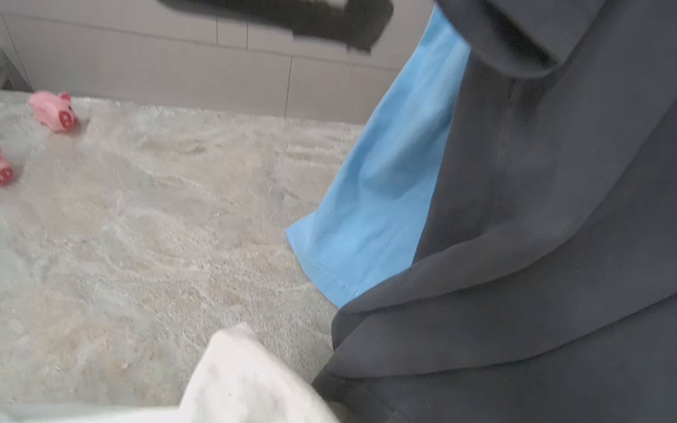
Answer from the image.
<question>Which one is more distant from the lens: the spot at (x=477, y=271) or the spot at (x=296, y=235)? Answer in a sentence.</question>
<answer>When the spot at (x=477, y=271) and the spot at (x=296, y=235) are compared by camera distance, the farther is the spot at (x=296, y=235).</answer>
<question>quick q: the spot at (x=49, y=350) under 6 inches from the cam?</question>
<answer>No.</answer>
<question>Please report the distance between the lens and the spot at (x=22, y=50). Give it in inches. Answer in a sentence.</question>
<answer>The distance from the camera to the spot at (x=22, y=50) is 19.2 inches.</answer>
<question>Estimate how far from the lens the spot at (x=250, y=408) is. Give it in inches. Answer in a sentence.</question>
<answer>The camera is separated from the spot at (x=250, y=408) by 6.5 inches.</answer>
